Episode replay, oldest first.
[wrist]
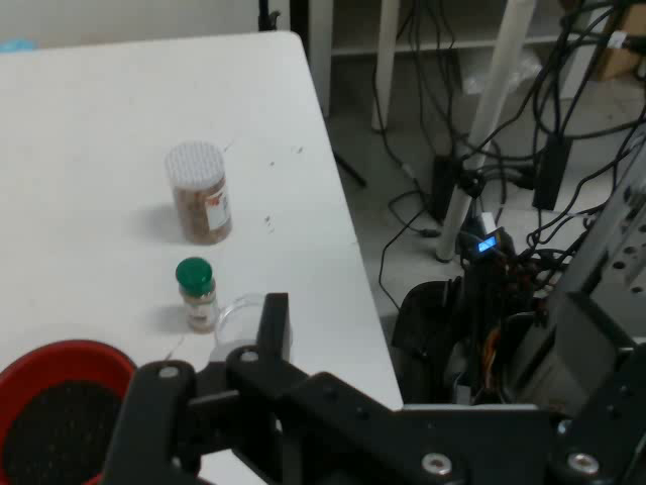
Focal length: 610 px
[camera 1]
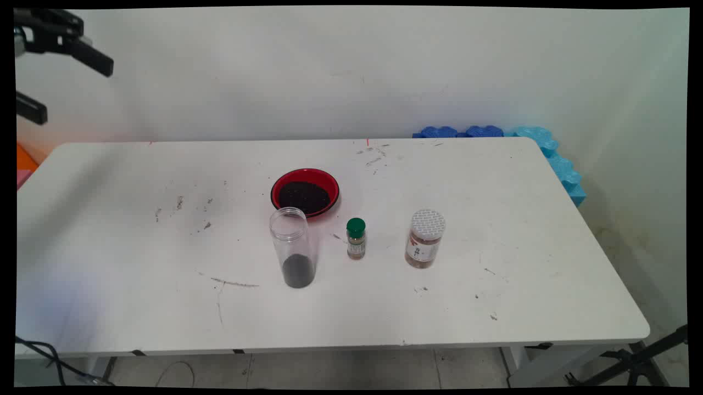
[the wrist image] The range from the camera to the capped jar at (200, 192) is 679 millimetres.
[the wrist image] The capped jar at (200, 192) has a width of 61 millimetres.
